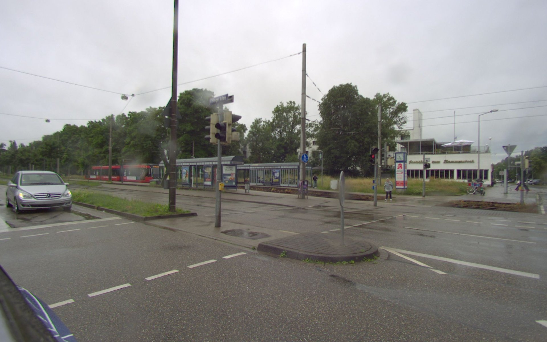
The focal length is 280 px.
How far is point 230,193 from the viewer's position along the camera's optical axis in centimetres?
2438

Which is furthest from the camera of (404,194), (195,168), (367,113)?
(367,113)

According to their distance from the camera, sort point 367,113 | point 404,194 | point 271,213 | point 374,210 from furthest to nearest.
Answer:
point 367,113 > point 404,194 > point 374,210 > point 271,213

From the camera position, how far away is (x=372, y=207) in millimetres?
15762

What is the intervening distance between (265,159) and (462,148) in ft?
118

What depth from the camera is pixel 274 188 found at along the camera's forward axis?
32834mm

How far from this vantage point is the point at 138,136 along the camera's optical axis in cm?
6460

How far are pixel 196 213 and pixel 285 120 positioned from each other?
6385cm

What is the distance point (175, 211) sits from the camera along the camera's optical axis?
10322 millimetres

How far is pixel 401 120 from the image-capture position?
61564 mm

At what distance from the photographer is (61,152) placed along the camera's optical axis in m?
55.9

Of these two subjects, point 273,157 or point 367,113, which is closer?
point 367,113

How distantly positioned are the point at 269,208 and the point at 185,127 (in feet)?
149

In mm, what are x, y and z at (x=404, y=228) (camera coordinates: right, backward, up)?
(12209, -25593, -5160)

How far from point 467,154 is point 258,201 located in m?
39.8

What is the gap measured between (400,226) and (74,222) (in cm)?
2500

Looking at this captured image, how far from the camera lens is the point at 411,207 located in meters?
15.6

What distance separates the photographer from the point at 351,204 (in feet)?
55.8

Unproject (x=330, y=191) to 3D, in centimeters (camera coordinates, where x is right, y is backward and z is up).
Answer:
(658, -3074, -222)

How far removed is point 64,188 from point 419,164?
1919 inches

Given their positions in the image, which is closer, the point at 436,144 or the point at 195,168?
the point at 195,168

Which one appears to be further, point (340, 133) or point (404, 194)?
point (340, 133)

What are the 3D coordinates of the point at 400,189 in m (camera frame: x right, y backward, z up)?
(12.07, -26.12, -1.76)
